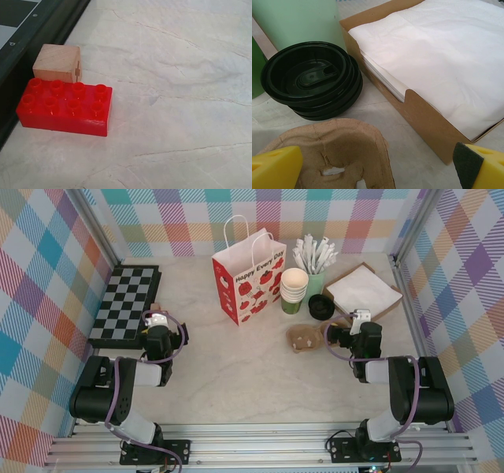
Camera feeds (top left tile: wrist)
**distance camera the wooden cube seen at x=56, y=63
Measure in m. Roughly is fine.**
0.19 m

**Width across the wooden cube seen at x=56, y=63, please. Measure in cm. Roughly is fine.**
4 cm

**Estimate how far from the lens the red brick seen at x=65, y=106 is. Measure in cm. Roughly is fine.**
18 cm

